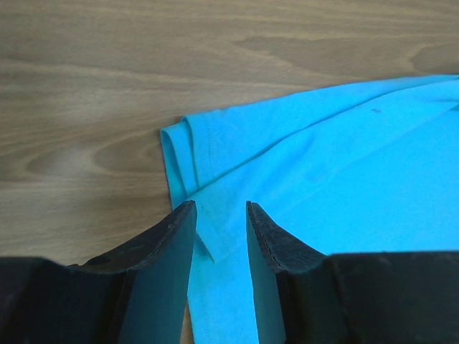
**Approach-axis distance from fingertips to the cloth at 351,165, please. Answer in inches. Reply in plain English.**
The forward offset of the cloth at 351,165 from the gripper's fingertips along the tool axis is 3.5 inches.

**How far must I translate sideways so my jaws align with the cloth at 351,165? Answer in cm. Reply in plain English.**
The horizontal offset in the image from the tool tip to the cloth at 351,165 is 11.7 centimetres right.

